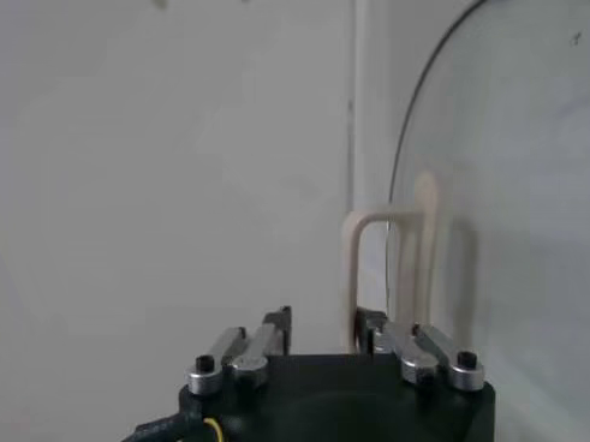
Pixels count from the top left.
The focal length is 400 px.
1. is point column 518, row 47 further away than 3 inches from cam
Yes.
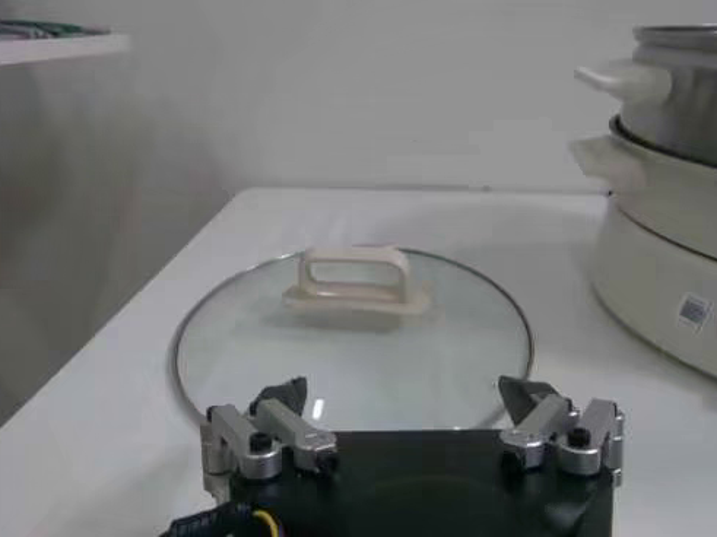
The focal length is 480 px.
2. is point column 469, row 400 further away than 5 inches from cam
Yes.
